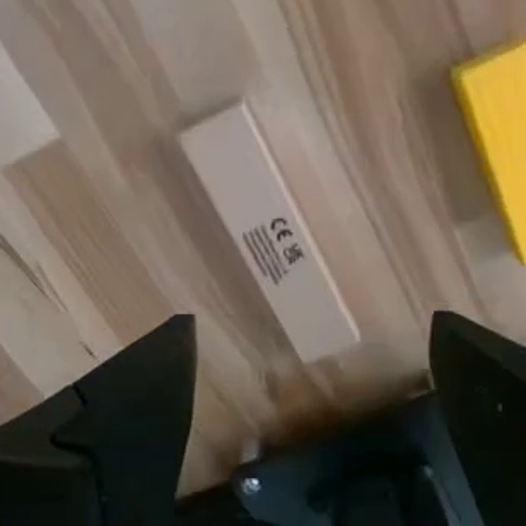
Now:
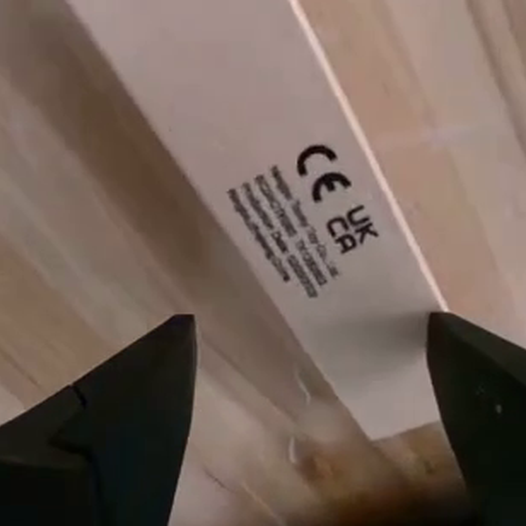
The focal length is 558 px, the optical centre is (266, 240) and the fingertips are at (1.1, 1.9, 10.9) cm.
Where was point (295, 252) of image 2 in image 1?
[269, 262]
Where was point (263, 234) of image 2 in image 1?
[256, 253]
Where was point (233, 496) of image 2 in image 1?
[228, 409]
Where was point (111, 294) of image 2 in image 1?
[180, 283]
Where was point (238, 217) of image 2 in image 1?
[245, 245]
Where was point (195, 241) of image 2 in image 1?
[223, 256]
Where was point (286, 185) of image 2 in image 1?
[266, 233]
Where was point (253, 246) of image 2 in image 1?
[251, 258]
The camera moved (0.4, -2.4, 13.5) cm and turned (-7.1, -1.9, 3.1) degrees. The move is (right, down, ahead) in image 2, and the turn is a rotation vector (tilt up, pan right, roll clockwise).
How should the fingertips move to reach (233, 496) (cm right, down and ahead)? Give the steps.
Same point in image 1: (228, 409)
Lens distortion: small
With the camera's turn undone = (228, 409) rotated by (7.1, 1.9, -3.1) degrees = (254, 337)
Disparity in y = 337 − 496 = -159 px
Pixels from centre = 337 − 240 = 97 px
Depth = (focal length × move down − pixels from centre × move ahead) ÷ disparity = (558 × (-2.4) − 97 × 13.5) ÷ (-159) = (-1339.2 − 1309.5) ÷ (-159) = -2648.7 ÷ (-159) = 16.7 cm
Right of the camera = (x − centre x) × depth ÷ focal length = (233 − 266) × 16.7 ÷ 558 = -1.0 cm
Down from the camera = (y − centre y) × depth ÷ focal length = (496 − 240) × 16.7 ÷ 558 = 7.7 cm
Offset = (right, down, depth) − fingertips = (-1.0, 7.7, 16.7) − (1.1, 1.9, 10.9) = (-2.1, 5.8, 5.8) cm
Would the fingertips close on that exact spot? no
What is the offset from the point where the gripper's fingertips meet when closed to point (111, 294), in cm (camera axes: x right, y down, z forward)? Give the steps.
Same point in image 1: (180, 283)
Lens distortion: small
With the camera's turn undone = (180, 283) rotated by (7.1, 1.9, -3.1) degrees = (200, 218)
Disparity in x = 200 − 111 = 89 px
Pixels from centre = 200 − 266 = -66 px
Depth = (focal length × move right − pixels from centre × move ahead) ÷ disparity = (558 × 0.4 − (-66) × 13.5) ÷ 89 = (223.2 − (-891)) ÷ 89 = 1114.2 ÷ 89 = 12.5 cm
Right of the camera = (x − centre x) × depth ÷ focal length = (111 − 266) × 12.5 ÷ 558 = -3.5 cm
Down from the camera = (y − centre y) × depth ÷ focal length = (294 − 240) × 12.5 ÷ 558 = 1.2 cm
Offset = (right, down, depth) − fingertips = (-3.5, 1.2, 12.5) − (1.1, 1.9, 10.9) = (-4.6, -0.7, 1.6) cm
Would the fingertips close on that exact spot? no
